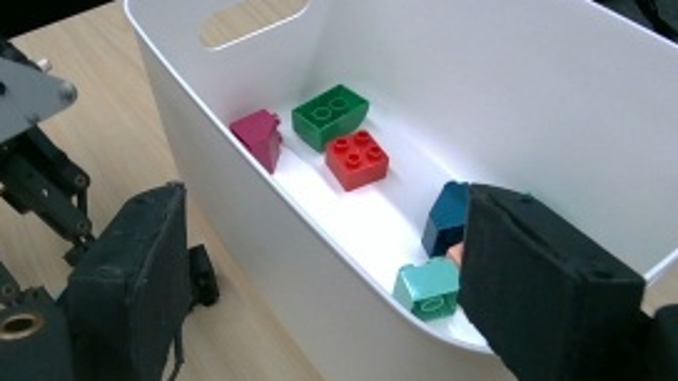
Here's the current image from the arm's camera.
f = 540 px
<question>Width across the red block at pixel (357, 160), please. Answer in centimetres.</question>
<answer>Roughly 3.7 centimetres.</answer>
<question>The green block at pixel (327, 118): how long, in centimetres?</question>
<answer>Roughly 5.4 centimetres.</answer>
